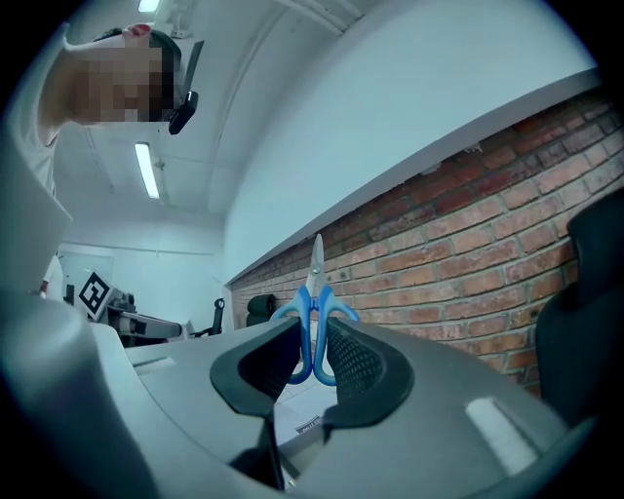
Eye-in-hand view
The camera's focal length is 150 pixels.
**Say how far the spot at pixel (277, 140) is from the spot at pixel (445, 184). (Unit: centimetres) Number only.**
114.0

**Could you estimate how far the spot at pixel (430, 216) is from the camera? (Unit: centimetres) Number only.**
36.2

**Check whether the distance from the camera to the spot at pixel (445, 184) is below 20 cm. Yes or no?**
no

